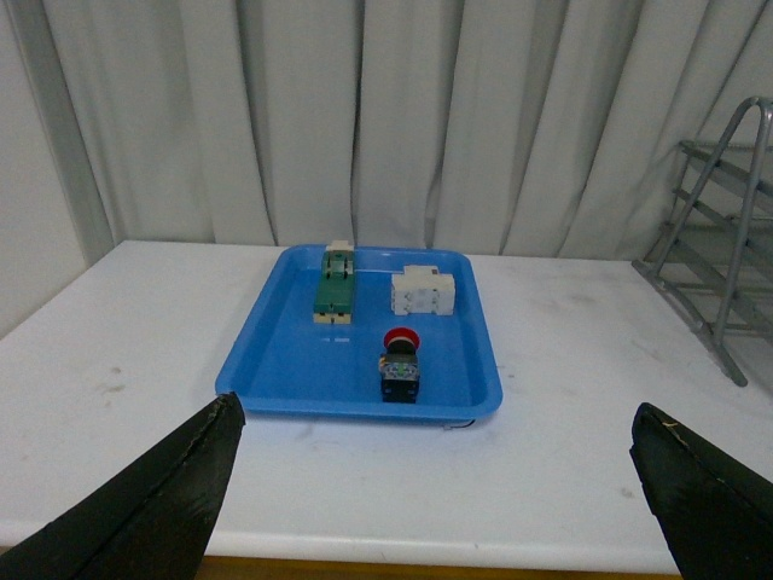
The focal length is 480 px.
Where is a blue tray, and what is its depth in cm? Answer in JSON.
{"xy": [291, 364], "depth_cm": 51.1}
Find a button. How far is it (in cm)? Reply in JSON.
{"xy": [399, 364], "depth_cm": 46.6}
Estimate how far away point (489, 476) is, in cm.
39.8
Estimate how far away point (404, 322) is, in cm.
58.4
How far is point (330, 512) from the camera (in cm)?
36.5
